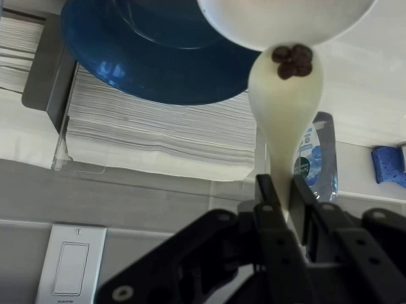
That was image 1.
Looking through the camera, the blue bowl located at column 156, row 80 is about 35.2 cm away.
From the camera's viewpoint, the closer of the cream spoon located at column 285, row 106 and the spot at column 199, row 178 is the cream spoon located at column 285, row 106.
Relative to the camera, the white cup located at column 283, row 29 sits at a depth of 18.5 cm.
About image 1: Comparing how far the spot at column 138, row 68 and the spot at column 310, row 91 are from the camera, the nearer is the spot at column 310, row 91.
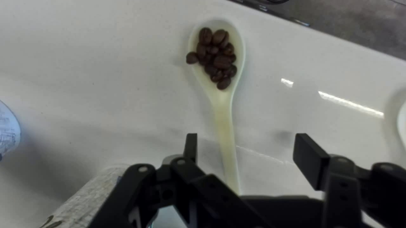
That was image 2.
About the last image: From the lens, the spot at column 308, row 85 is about 15.9 cm away.
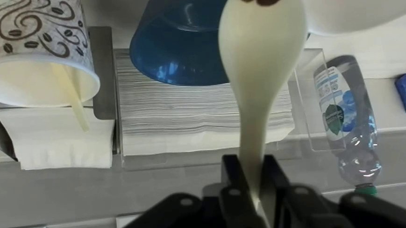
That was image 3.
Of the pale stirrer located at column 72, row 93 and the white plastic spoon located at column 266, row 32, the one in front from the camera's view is the white plastic spoon.
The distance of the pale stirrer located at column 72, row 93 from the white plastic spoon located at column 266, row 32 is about 18.9 cm.
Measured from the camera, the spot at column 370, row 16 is 24.4 cm away.
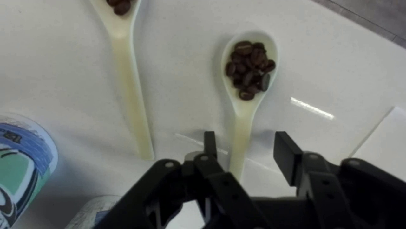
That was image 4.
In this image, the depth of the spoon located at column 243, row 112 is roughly 16.6 cm.
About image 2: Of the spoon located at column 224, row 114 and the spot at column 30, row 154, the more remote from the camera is the spot at column 30, row 154.
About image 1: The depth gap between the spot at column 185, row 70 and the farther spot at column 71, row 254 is 6.4 cm.
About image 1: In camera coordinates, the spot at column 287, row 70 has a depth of 15.4 cm.
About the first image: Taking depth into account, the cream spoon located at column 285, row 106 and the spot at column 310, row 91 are 1.5 cm apart.
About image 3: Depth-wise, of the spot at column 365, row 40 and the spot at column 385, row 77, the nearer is the spot at column 365, row 40.
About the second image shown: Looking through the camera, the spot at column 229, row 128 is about 17.1 cm away.
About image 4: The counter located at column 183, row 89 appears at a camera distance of 16.1 cm.
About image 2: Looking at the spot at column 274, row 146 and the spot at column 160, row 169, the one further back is the spot at column 274, row 146.
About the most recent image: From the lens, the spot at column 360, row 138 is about 17.9 cm away.
